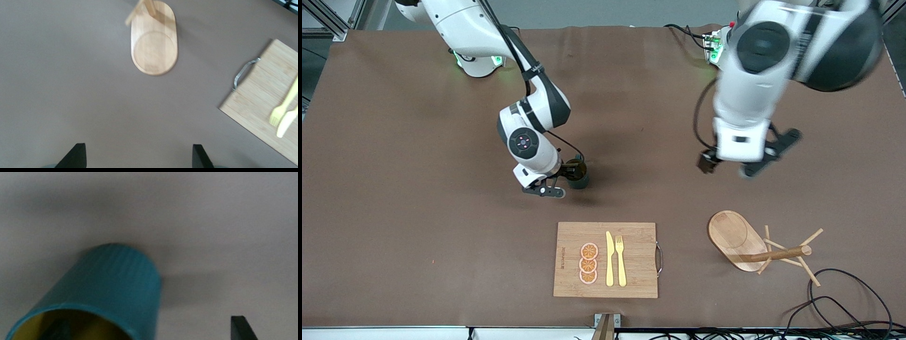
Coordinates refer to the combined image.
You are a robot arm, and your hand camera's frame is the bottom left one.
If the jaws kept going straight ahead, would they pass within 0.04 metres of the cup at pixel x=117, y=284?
yes
